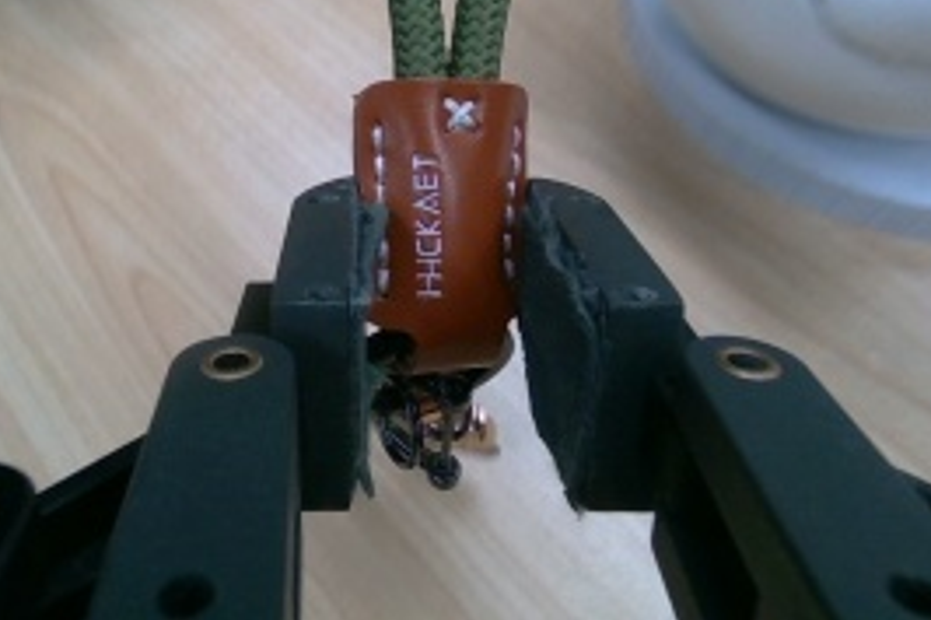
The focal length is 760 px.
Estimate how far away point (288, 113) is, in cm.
24.5
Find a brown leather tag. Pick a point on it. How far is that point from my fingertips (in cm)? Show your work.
Where the fingertips would meet: at (443, 247), depth ≈ 11.2 cm
Brown leather tag: at (439, 127), depth ≈ 9.1 cm
Ahead = object depth - fingertip depth = 9.1 - 11.2 = -2.1 cm
Right of the fingertips ≈ -0.2 cm
Down from the fingertips ≈ -1.5 cm
Total distance = √(ahead² + right² + down²) = √((-2.1)² + (-0.2)² + (-1.5)²) = 2.6 cm
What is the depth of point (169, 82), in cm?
25.5
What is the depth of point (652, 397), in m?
0.075
